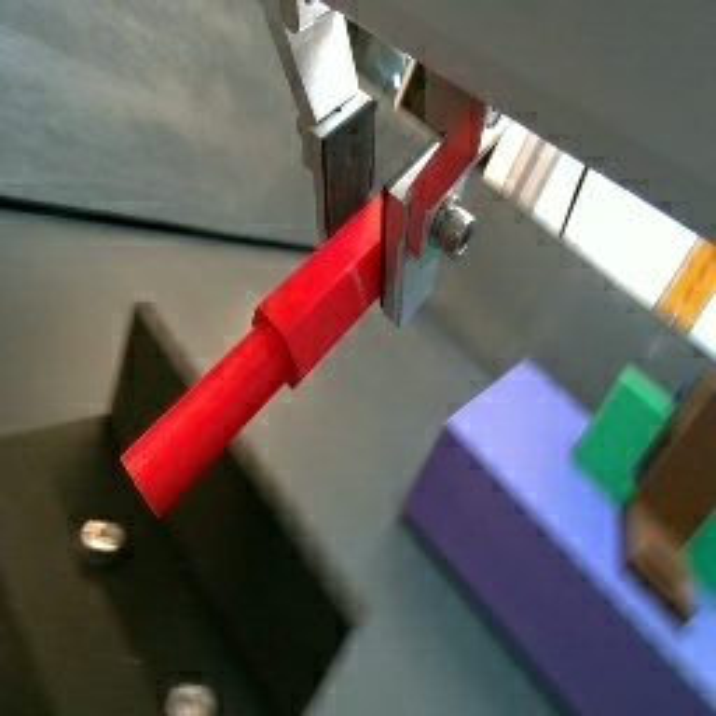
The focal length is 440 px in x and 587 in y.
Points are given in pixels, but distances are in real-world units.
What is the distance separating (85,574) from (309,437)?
137 millimetres

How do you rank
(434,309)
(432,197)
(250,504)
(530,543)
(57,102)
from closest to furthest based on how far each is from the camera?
(432,197), (250,504), (530,543), (57,102), (434,309)

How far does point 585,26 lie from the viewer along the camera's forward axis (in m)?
0.06

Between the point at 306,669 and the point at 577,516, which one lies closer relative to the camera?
the point at 306,669

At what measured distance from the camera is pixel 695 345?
42.6cm

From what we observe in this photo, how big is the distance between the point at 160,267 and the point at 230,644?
0.710 ft

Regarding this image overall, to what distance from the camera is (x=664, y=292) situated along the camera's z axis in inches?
19.82

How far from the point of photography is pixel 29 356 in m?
0.19

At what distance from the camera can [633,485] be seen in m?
0.28

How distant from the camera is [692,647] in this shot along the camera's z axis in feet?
0.65

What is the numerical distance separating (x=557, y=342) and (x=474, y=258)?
121 mm

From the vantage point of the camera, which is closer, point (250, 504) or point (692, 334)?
point (250, 504)

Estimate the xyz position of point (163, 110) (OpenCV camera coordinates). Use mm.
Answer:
(-149, -148, 346)

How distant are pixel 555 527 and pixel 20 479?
22.1 cm

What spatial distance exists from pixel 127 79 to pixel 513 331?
422mm

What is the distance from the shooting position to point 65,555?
135 millimetres

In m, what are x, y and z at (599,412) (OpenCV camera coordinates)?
(0.165, 0.027, 0.285)

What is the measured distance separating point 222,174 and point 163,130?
5.8cm

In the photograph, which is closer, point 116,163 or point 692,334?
point 116,163

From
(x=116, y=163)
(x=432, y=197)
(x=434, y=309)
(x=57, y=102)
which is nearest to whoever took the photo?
(x=432, y=197)

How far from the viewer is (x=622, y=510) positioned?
0.885ft

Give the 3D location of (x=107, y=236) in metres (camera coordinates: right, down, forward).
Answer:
(-0.163, -0.061, 0.291)

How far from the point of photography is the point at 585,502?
9.95 inches
